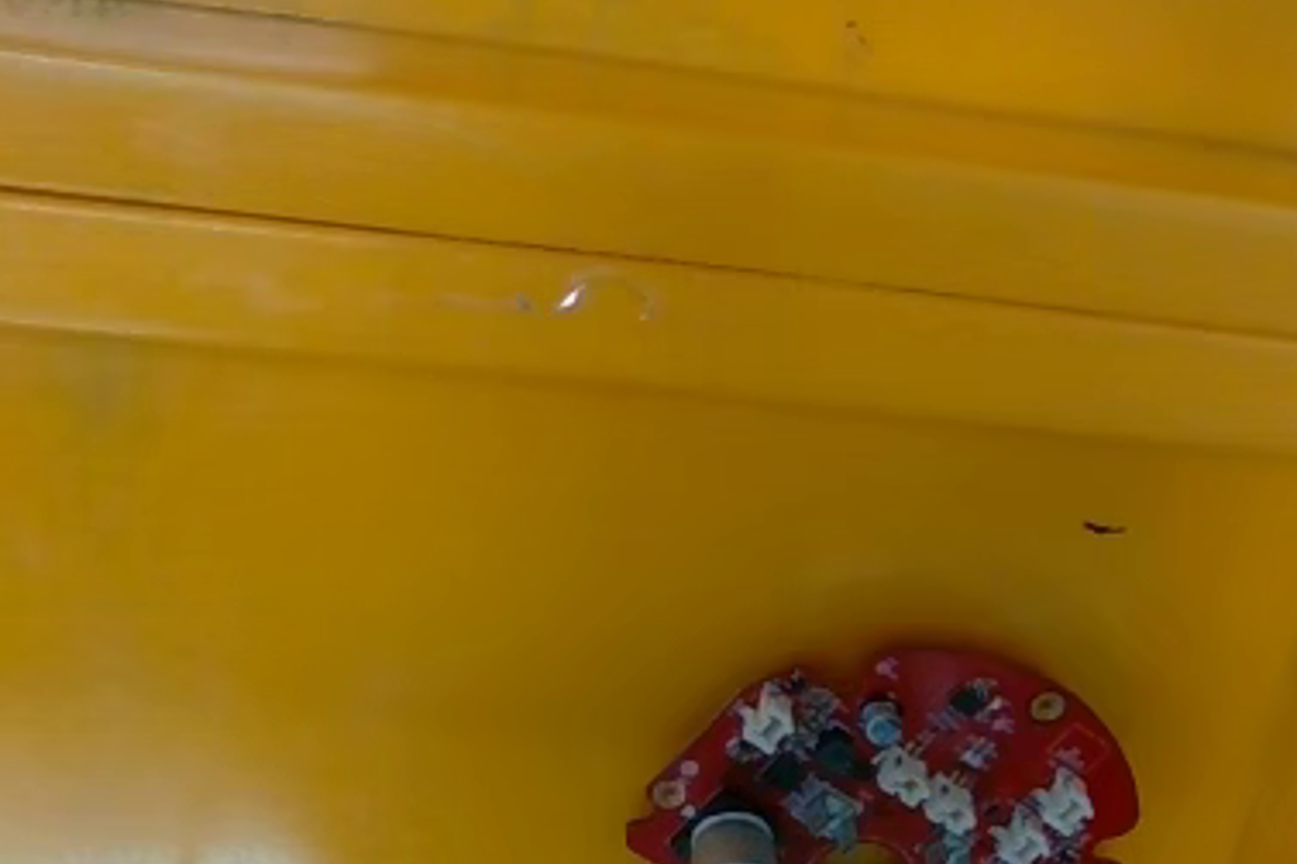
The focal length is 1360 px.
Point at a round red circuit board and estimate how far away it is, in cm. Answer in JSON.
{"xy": [975, 786], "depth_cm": 24.5}
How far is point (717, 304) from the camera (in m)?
0.16
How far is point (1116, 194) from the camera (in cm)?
15.6
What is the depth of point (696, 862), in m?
0.24
